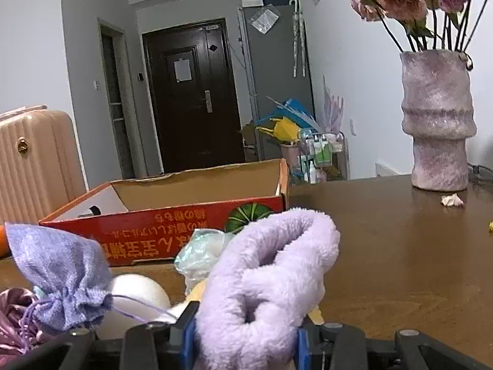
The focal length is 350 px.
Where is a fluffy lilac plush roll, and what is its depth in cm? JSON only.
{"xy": [266, 281], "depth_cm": 11.9}
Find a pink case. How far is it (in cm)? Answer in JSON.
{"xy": [17, 168], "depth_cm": 53.7}
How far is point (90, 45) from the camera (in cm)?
281.5
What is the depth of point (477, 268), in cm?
29.6
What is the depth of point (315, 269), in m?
0.131
